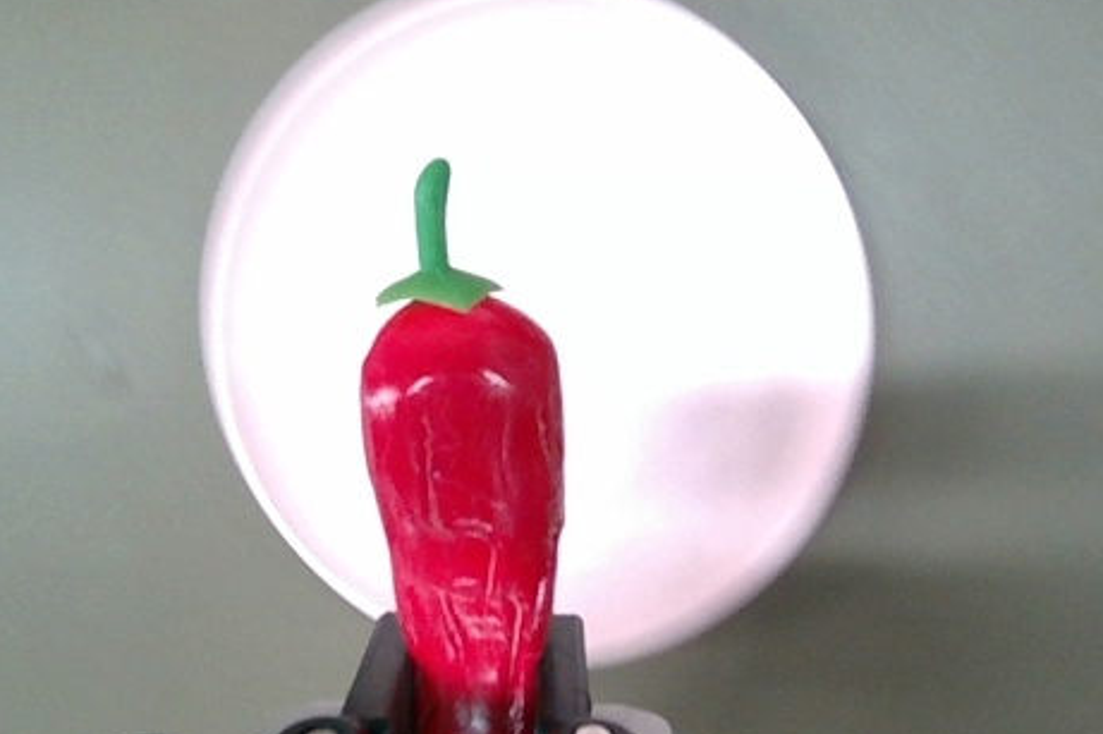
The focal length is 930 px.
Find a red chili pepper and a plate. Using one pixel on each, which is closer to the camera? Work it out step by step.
Red chili pepper: at (460, 455), depth ~ 13.1 cm
Plate: at (721, 285), depth ~ 26.1 cm
Compare the depths: 13.1 < 26.1
Closer to the camera: red chili pepper
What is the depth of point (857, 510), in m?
0.263
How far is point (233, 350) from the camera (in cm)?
28.8
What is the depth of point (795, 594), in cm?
26.8
